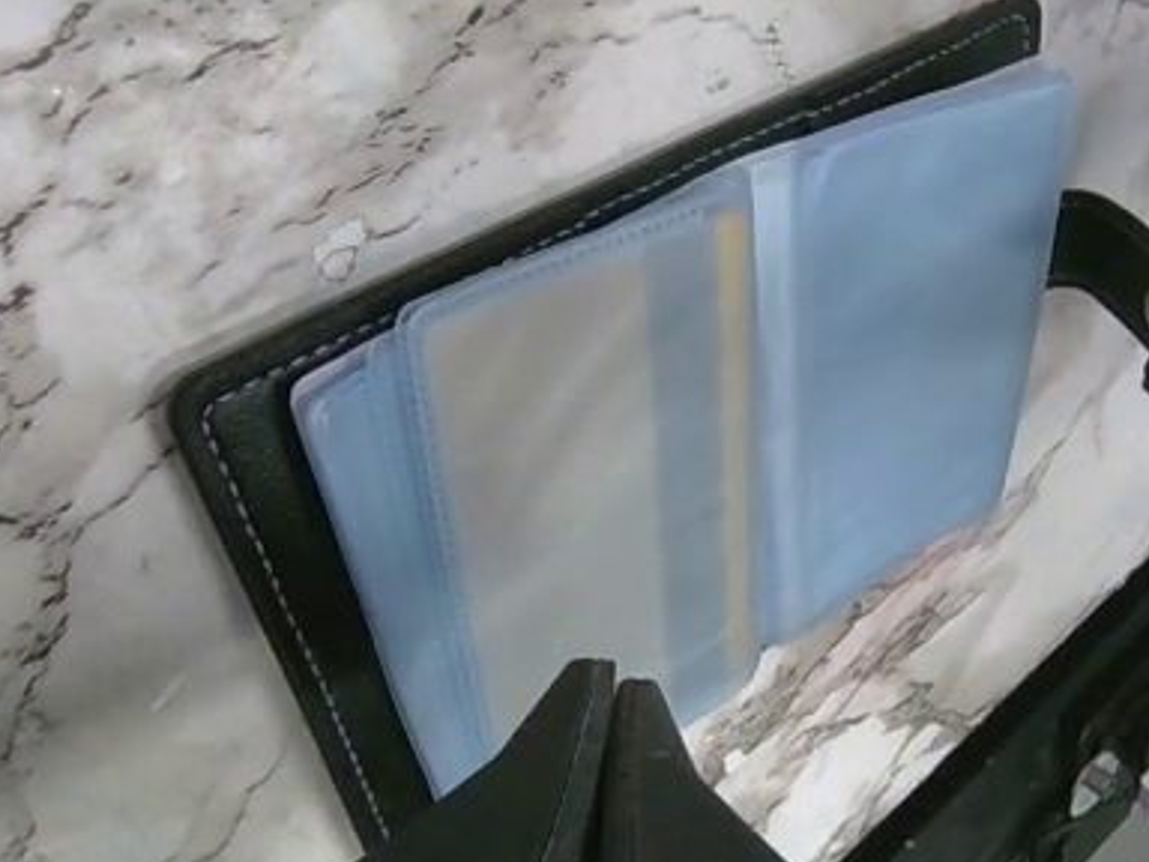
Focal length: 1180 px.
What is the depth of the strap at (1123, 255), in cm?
23.1
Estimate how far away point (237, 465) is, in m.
0.14
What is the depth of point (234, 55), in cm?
12.0
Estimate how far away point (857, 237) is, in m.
0.18
